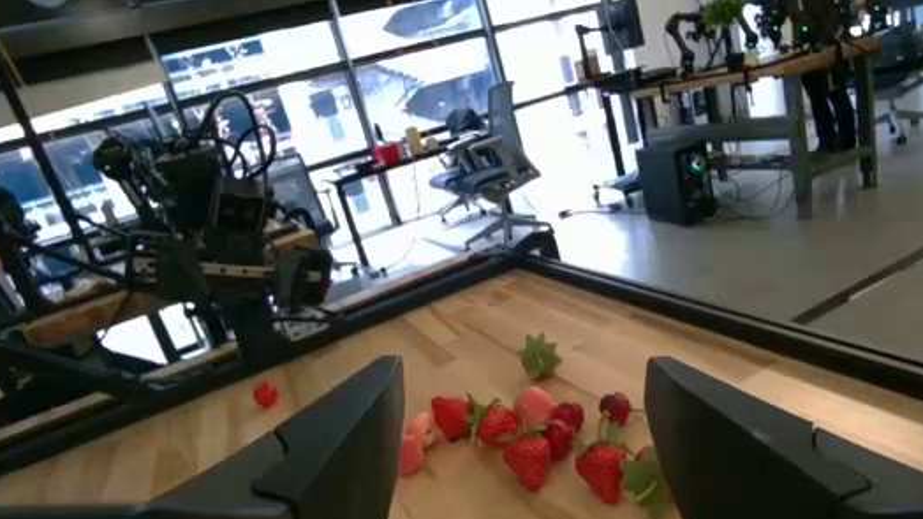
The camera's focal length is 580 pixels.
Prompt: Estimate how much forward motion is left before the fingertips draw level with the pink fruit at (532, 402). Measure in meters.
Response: 0.28 m.

